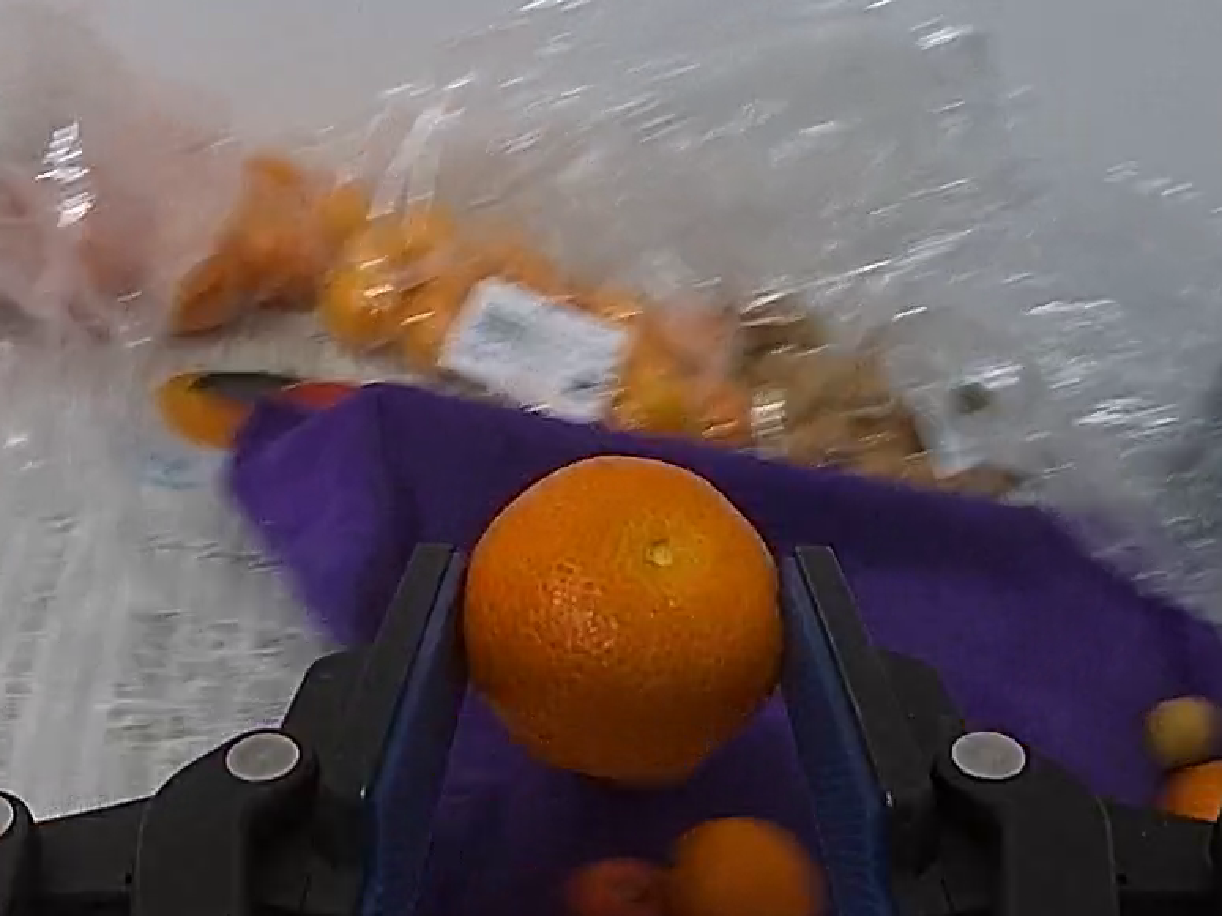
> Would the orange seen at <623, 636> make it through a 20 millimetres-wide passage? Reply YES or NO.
NO
